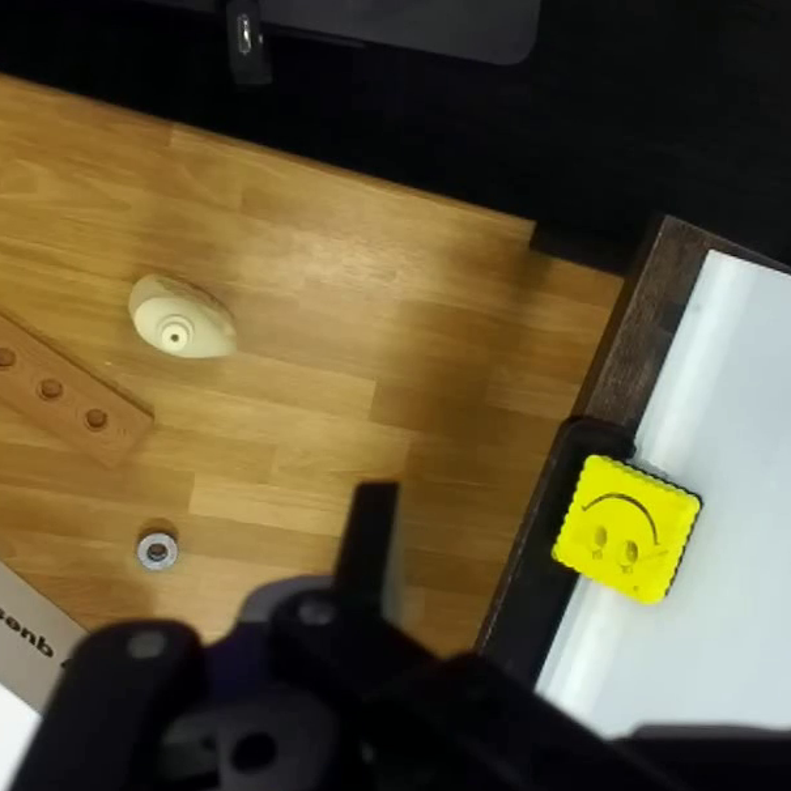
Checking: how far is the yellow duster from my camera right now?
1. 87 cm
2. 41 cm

2. 41 cm

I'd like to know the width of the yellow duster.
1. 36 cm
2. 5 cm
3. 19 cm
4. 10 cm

2. 5 cm

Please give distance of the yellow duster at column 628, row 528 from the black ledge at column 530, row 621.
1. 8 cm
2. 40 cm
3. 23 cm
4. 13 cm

1. 8 cm

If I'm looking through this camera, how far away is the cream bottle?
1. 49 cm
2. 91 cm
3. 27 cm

1. 49 cm

